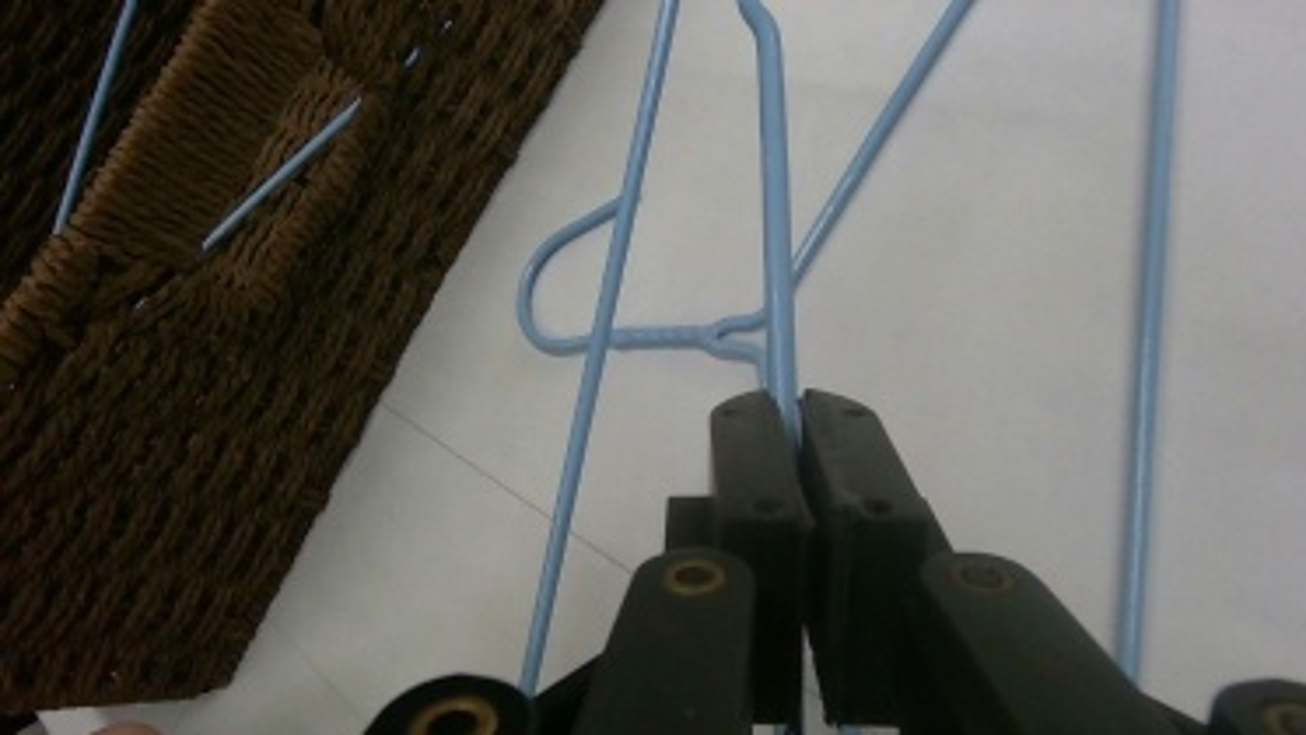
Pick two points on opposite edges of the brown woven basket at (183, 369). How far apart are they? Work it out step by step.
Physical size ≈ 10.7 cm
Edge pixels: (63, 233), (372, 404)
Size in pixels = √((372 - 63)² + (404 - 233)²) = 353 px
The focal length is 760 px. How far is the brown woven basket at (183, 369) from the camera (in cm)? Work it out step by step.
Distance from the camera = focal length × physical size / size in pixels = 760 × 10.7 / 353 = 23.0 cm
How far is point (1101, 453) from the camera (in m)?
0.178
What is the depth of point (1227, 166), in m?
0.182
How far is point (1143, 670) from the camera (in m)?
0.162
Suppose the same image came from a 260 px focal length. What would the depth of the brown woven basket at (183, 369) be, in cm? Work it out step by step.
Distance from the camera = focal length × physical size / size in pixels = 260 × 10.7 / 353 = 7.9 cm
